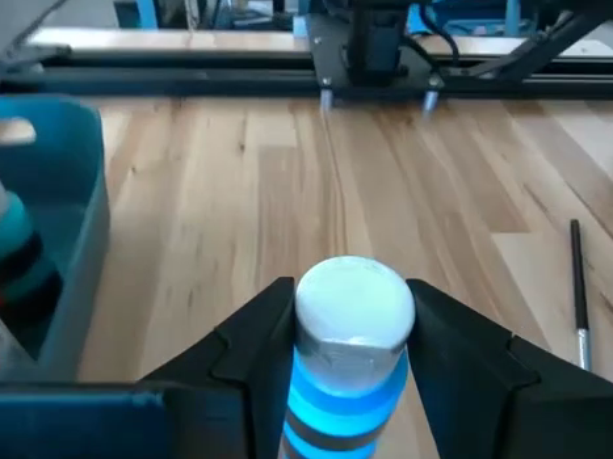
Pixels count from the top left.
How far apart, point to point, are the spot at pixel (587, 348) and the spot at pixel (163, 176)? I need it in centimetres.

Somewhere around 30.7 centimetres.

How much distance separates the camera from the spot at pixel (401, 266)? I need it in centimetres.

27.4 centimetres, roughly.

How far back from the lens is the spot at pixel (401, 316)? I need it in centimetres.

Somewhere near 9.0 centimetres.

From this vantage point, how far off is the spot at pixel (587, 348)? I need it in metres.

The spot at pixel (587, 348) sits about 0.229 metres away.

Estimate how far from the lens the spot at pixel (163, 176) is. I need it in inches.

Its depth is about 13.2 inches.

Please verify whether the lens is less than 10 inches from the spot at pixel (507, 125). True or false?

False

